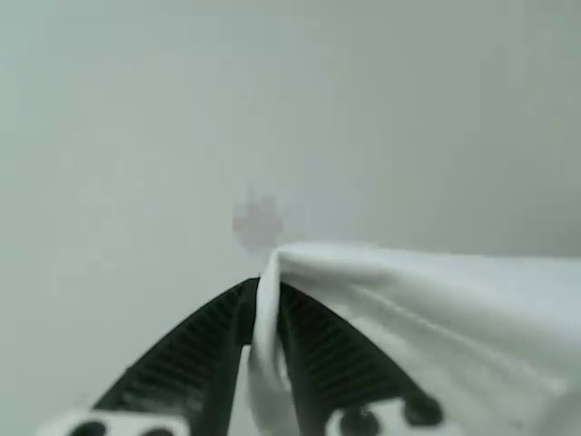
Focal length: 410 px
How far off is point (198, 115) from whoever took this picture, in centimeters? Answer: 33.6
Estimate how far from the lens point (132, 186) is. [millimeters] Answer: 321
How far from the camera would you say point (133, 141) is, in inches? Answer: 12.9
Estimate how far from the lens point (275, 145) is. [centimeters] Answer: 33.8
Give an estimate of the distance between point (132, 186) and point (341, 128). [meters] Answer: 0.176
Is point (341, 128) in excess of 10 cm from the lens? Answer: Yes.
